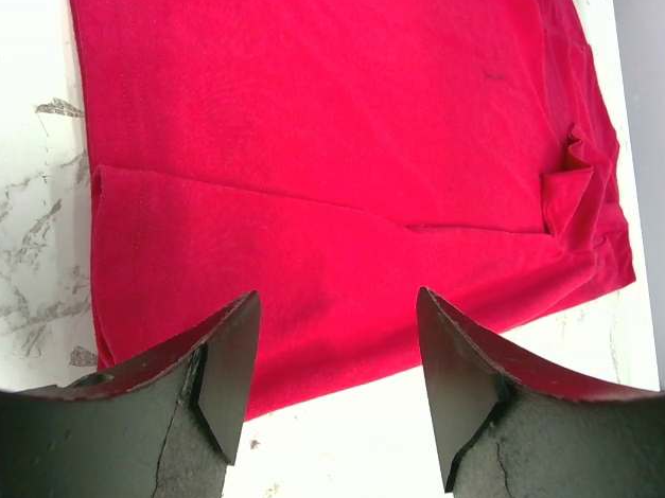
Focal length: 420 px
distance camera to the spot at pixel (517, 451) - 2.6 in
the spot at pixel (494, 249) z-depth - 13.0 in
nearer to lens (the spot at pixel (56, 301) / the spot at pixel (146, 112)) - The spot at pixel (56, 301)
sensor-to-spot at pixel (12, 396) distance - 1.6 in
